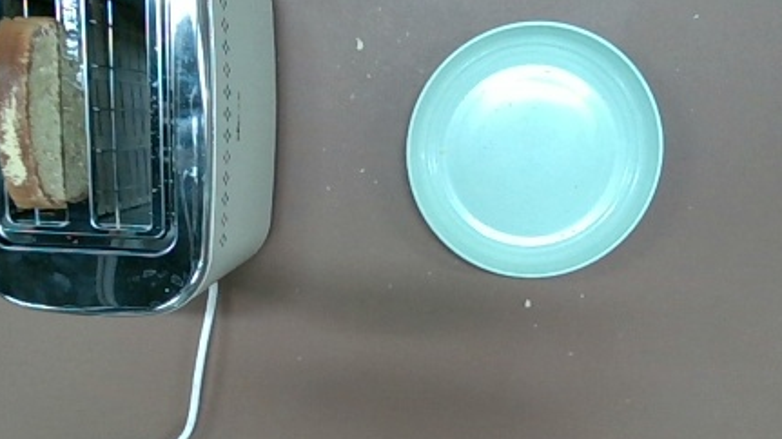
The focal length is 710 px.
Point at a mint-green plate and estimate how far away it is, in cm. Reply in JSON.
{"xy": [534, 135], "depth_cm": 56.2}
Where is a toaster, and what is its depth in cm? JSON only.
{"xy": [160, 8], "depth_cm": 38.8}
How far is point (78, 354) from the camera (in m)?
0.627
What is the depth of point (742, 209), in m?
0.572
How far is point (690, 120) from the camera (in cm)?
56.0
